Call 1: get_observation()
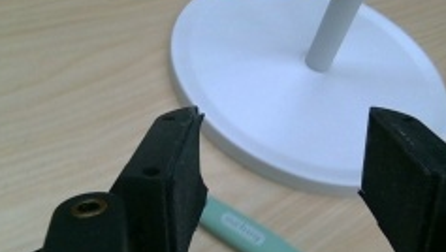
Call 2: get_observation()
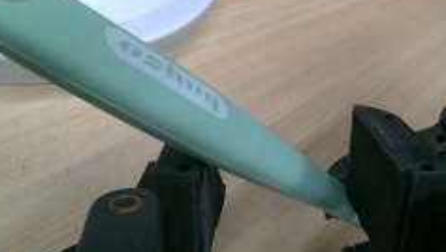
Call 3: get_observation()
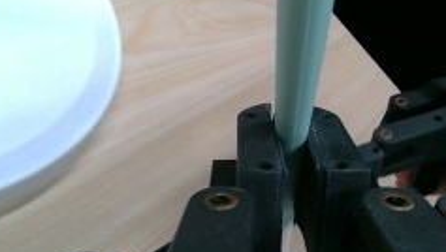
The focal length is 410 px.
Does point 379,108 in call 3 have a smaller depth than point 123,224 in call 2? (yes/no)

no

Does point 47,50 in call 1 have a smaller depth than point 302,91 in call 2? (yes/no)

no

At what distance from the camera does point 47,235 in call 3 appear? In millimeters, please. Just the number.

156

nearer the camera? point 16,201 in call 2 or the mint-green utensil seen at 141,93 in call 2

mint-green utensil seen at 141,93 in call 2

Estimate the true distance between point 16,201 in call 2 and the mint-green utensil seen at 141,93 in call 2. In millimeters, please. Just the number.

65

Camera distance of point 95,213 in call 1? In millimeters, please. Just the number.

73

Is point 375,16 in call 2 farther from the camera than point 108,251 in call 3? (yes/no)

yes

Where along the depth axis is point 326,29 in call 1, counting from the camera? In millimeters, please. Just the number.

269

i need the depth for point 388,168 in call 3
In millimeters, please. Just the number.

155

